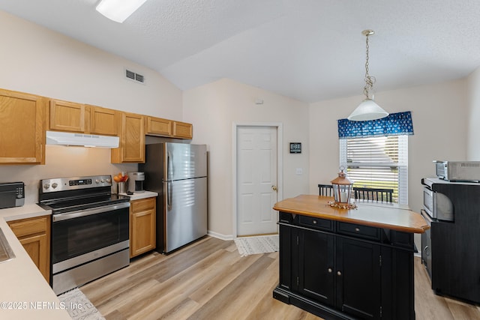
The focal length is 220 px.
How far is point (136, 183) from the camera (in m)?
3.262
